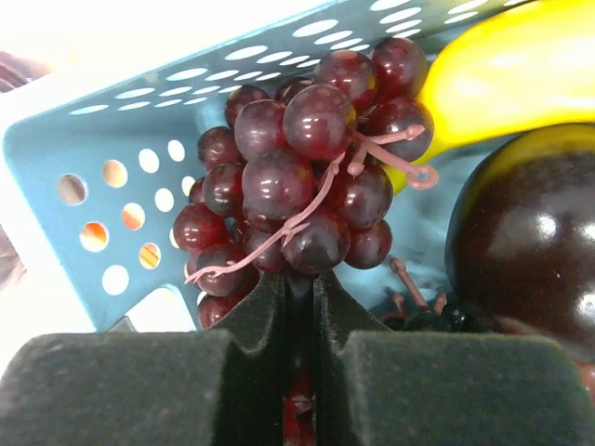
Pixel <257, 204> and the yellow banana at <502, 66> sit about 3 in from each other.
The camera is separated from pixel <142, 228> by 5 in.
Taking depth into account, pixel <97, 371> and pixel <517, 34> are 5 in apart.
